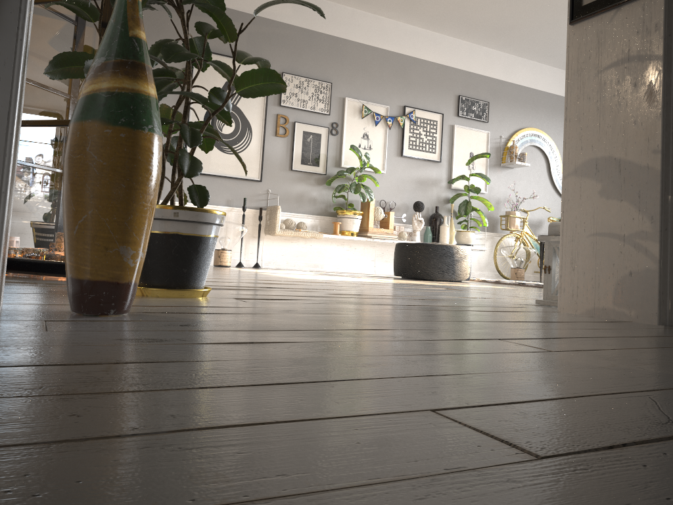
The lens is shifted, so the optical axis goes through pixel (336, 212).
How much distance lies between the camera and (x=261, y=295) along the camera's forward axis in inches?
87.2

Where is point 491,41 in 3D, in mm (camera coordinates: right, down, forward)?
(1956, -2168, 7347)

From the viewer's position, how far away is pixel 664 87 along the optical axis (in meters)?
2.03

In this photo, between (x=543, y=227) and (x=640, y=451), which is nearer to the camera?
(x=640, y=451)

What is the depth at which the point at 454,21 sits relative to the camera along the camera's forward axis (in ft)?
22.4

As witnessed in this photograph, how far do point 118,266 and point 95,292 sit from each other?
73 mm

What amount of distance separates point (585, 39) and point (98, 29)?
189 cm

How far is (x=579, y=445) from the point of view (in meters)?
0.56

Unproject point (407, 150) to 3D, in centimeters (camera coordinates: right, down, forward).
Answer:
(84, -74, 689)

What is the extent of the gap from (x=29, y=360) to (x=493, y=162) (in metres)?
7.27

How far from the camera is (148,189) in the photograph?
132 cm

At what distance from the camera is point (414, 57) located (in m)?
7.02

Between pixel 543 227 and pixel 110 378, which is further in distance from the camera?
pixel 543 227

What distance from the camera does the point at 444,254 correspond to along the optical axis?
521 centimetres

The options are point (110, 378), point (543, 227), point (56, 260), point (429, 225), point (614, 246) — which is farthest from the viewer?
point (543, 227)

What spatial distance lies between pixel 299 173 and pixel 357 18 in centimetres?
196

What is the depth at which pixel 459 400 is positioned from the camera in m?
0.71

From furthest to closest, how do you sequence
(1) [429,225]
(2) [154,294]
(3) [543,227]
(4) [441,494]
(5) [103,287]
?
(3) [543,227] → (1) [429,225] → (2) [154,294] → (5) [103,287] → (4) [441,494]

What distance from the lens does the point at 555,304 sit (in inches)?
103

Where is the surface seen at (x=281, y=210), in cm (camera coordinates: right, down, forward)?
(-58, -2, 613)

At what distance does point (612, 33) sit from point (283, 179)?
168 inches

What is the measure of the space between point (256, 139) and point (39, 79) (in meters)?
3.50

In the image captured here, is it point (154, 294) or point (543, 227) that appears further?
point (543, 227)
